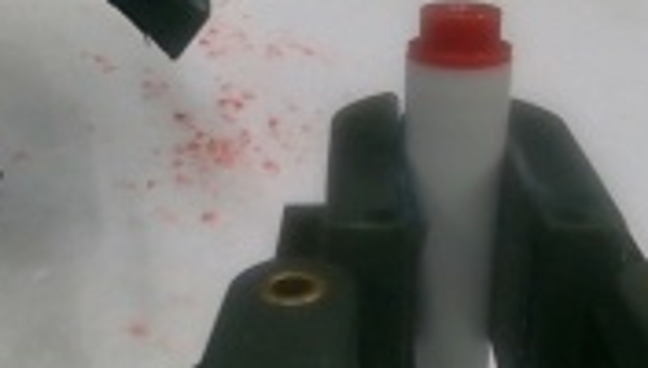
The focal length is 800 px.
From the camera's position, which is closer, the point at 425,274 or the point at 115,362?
the point at 425,274

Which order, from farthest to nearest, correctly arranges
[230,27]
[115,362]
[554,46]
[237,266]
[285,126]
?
1. [554,46]
2. [230,27]
3. [285,126]
4. [237,266]
5. [115,362]

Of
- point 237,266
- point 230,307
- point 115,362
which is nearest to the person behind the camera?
point 230,307

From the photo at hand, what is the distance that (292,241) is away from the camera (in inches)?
3.37

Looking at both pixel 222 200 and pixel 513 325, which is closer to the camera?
pixel 513 325

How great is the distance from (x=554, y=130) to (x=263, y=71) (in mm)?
217

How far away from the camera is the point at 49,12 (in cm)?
30.7

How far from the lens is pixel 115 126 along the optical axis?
0.257m

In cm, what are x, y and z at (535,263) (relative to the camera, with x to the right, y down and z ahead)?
(2.1, 0.8, 7.7)

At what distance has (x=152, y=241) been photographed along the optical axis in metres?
0.219

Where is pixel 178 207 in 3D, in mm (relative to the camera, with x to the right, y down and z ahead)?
(-41, 7, 231)

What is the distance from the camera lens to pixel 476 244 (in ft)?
0.296

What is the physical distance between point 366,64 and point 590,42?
0.127m

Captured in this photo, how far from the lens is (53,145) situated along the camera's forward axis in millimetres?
245

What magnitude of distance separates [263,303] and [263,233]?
159 millimetres

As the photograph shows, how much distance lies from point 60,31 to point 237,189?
0.106 meters

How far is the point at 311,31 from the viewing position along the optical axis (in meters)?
0.333

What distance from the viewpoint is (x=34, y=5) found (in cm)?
31.0

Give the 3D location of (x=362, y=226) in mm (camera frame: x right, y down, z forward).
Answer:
(4, 4, 77)

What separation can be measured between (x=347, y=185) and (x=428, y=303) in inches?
0.76

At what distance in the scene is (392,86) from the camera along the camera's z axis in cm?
31.0

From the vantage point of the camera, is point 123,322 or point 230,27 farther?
point 230,27
